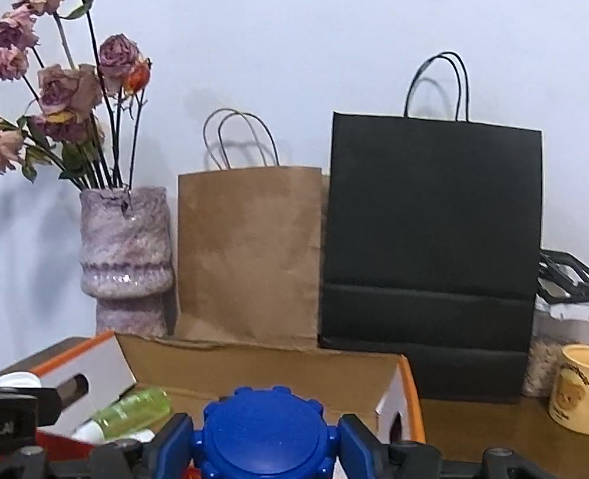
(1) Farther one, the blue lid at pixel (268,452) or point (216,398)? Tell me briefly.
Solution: point (216,398)
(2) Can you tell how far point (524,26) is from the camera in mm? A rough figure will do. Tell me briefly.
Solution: 534 millimeters from the camera.
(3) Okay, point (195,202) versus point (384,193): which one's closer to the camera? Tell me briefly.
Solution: Should be point (384,193).
